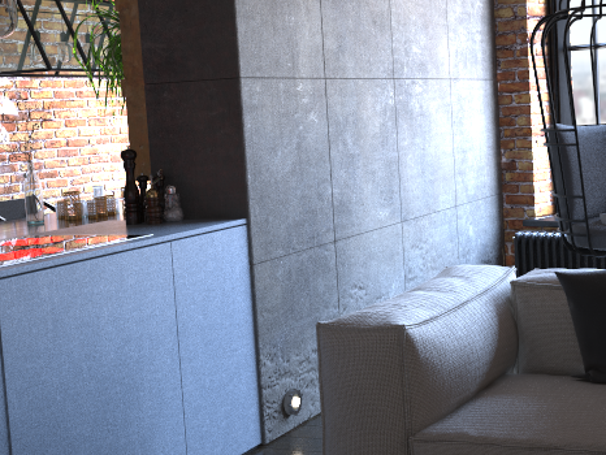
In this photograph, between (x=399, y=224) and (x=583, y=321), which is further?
(x=399, y=224)

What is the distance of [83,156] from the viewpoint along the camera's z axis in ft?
26.7

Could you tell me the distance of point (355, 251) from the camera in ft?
16.2

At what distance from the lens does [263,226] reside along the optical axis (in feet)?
13.9

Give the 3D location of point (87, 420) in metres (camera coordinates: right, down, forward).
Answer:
(-0.61, 0.55, 3.37)

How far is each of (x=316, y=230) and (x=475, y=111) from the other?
2058mm

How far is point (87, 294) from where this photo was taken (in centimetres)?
337

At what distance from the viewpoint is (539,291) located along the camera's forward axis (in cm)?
353

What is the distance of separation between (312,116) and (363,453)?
1.90m

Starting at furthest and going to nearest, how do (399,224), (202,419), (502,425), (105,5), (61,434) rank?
(105,5) > (399,224) > (202,419) > (61,434) > (502,425)

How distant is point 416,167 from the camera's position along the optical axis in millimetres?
5578

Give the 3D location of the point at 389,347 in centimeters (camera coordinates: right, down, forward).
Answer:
(22, 31, 297)

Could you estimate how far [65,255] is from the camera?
131 inches

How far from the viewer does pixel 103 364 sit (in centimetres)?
343

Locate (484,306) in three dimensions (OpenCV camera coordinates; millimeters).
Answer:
(546, 237, 3443)

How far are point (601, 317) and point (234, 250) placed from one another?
1.39 m

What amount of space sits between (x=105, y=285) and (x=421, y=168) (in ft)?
8.28

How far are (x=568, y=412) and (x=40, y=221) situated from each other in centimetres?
351

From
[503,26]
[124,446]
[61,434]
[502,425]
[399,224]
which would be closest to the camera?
[502,425]

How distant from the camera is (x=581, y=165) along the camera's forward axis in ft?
15.5

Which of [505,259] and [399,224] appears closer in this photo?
[399,224]

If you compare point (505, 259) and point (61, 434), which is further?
point (505, 259)

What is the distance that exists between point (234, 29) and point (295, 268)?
0.96m
